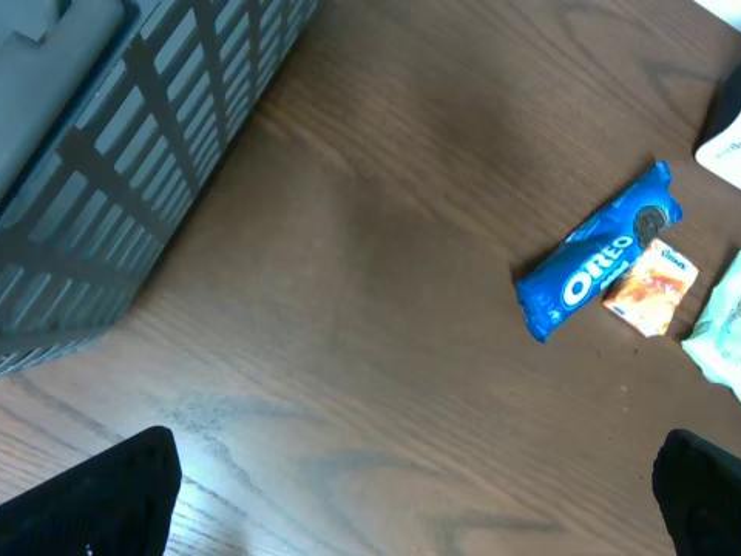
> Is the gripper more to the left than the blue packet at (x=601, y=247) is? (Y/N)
Y.
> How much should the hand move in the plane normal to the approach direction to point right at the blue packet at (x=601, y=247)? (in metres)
Shift 0.154m to the right and 0.087m down.
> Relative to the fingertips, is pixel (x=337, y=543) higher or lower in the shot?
In the shot, pixel (x=337, y=543) appears lower than the fingertips.
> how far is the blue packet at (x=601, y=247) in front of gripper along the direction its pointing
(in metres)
Something like 0.312m.
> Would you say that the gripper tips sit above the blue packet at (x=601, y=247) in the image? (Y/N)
N.
